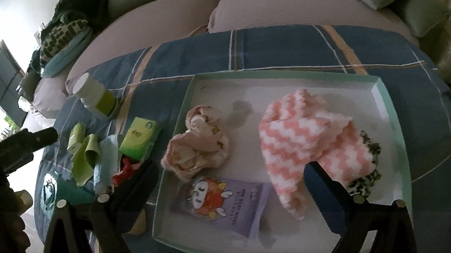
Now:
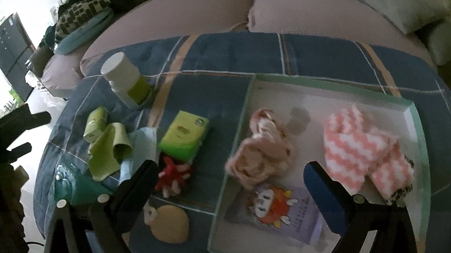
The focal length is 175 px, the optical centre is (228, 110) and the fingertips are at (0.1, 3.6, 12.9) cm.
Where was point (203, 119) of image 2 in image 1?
[152, 122]
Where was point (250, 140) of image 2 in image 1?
[177, 137]
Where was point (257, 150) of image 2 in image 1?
[185, 144]
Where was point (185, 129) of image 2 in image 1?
[137, 132]
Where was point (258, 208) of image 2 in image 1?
[195, 200]
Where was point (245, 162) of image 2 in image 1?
[179, 157]
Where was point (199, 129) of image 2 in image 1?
[148, 131]
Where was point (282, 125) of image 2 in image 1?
[216, 120]
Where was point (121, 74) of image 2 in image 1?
[89, 92]
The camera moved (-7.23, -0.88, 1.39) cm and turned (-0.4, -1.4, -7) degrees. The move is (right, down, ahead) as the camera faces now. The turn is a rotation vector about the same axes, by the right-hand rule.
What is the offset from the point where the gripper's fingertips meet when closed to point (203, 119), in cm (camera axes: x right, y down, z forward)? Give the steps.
Same point in image 1: (152, 122)
Lens distortion: too large to triangulate
Depth by eye: about 22.0 cm
Right of the camera = (x - centre x) * depth / focal length = (203 - 228) * 22.0 / 175 = -3.1 cm
Down from the camera = (y - centre y) * depth / focal length = (119 - 110) * 22.0 / 175 = 1.1 cm
Offset = (right, down, depth) - fingertips = (-3.1, 1.1, 22.0) - (0.1, 3.6, 12.9) = (-3.2, -2.5, 9.1) cm
Is that point where the fingertips would close? no
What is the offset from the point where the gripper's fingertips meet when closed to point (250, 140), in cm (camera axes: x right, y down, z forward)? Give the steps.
Same point in image 1: (177, 137)
Lens distortion: small
With the camera's turn undone = (177, 137) rotated by (0.4, 1.4, 7) degrees = (179, 129)
Disparity in x = 179 - 250 = -71 px
Pixels from centre = 179 - 228 = -49 px
Depth = (focal length * move right - pixels from centre * move ahead) / disparity = (175 * (-7.23) - (-49) * 1.39) / (-71) = (-1265.25 - (-68.11)) / (-71) = -1197.14 / (-71) = 16.9 cm
Right of the camera = (x - centre x) * depth / focal length = (250 - 228) * 16.9 / 175 = 2.1 cm
Down from the camera = (y - centre y) * depth / focal length = (140 - 110) * 16.9 / 175 = 2.9 cm
Offset = (right, down, depth) - fingertips = (2.1, 2.9, 16.9) - (0.1, 3.6, 12.9) = (2.0, -0.7, 4.0) cm
Is that point where the fingertips would close? no
